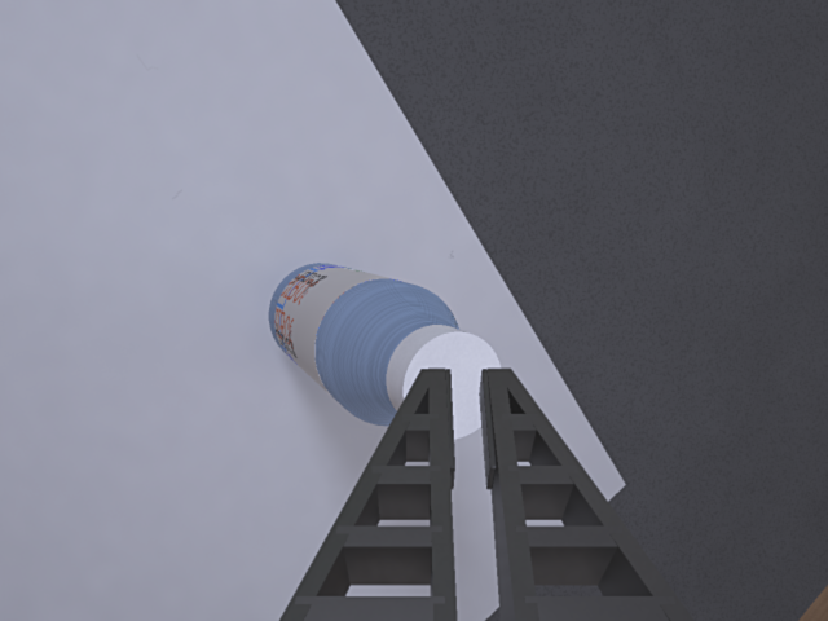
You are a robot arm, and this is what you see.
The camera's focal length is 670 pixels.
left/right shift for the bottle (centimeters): 2.2 to the left
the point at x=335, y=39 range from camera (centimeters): 30.0
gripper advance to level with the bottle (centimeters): 4.7
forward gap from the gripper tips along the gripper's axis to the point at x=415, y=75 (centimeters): 21.7
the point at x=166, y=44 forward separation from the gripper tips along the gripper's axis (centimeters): 18.6
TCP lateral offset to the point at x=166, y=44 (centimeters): 11.2 to the left
